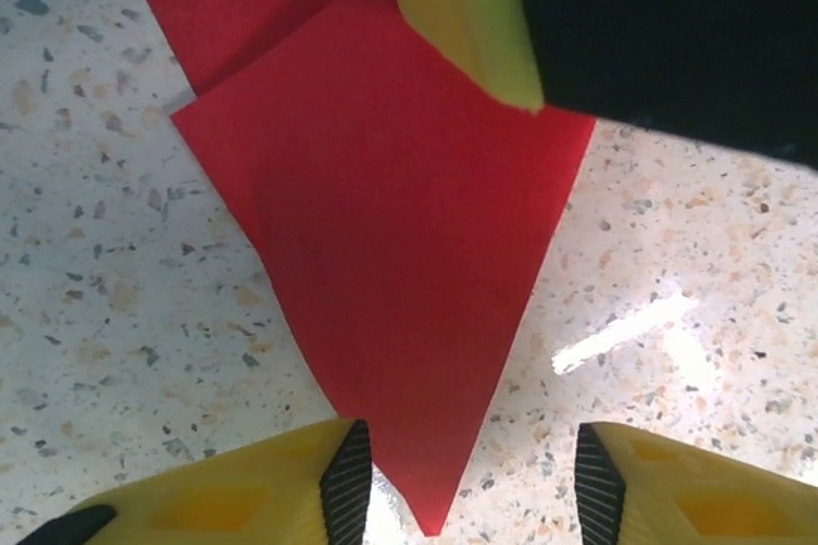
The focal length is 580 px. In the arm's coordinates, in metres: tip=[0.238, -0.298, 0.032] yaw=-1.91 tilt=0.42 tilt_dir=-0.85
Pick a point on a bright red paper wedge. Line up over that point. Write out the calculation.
Bright red paper wedge: pixel (400, 199)
Going straight down, the gripper lands at: (450, 399)
Gap right in the image ≈ -0.010 m
Gap up in the image ≈ 0.039 m
Image right, in the arm's axes = (cos(yaw), sin(yaw)) = (cos(-1.91), sin(-1.91)) = (-0.333, -0.943)
Image up, in the arm's axes = (-sin(yaw), cos(yaw)) = (0.943, -0.333)
Move = gap right × image right + gap up × image up = -0.010 × (-0.333, -0.943) + 0.039 × (0.943, -0.333) = (0.040, -0.004) m
New position = tip + move = (0.238, -0.298) + (0.040, -0.004) = (0.278, -0.302) m
Length of the move = √(0.040² + (-0.004)²) = 0.040 m
Already lined up (within 0.02 m)? 0.040 ≥ 0.02, so no
